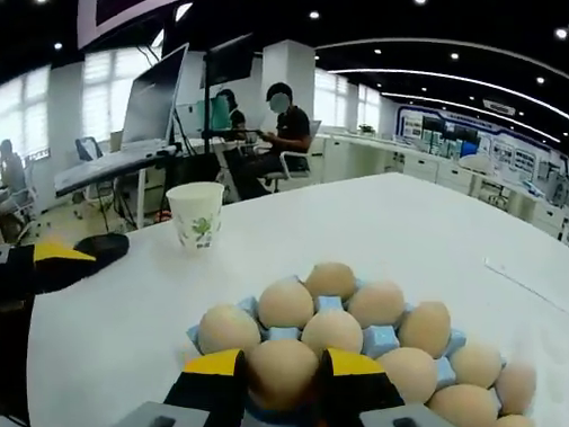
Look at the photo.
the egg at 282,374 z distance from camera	84 millimetres
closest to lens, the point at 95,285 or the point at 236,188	the point at 95,285
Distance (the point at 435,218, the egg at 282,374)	517 millimetres
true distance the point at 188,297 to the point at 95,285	134 millimetres
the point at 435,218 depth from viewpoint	465 millimetres
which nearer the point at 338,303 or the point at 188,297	the point at 338,303
